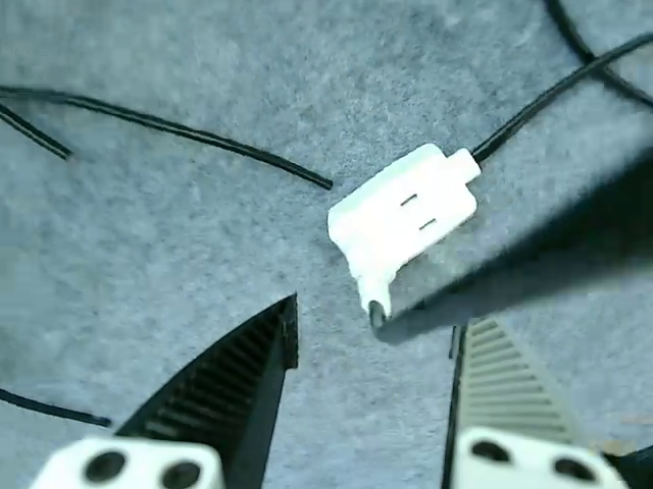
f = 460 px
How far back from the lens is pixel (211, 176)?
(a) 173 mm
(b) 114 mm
a
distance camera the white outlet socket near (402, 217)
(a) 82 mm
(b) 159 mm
b
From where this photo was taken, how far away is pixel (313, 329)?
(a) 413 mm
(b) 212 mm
b
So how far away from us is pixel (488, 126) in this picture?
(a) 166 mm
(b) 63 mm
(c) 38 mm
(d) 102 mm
a
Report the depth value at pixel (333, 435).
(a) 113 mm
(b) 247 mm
b
